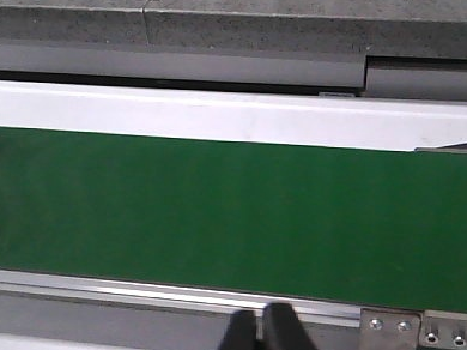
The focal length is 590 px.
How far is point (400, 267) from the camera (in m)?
0.360
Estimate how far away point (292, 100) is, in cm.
64.5
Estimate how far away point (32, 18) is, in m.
0.623
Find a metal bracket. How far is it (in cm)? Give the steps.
Pixel: (388, 337)
Edges: (360, 343), (416, 349)
Span in the image = √((416 − 360)² + (349 − 343)²) = 56 px
True span ≈ 3.3 cm
Depth = focal length × true span / span in the image = 590 × 3.3 / 56 = 34.8 cm
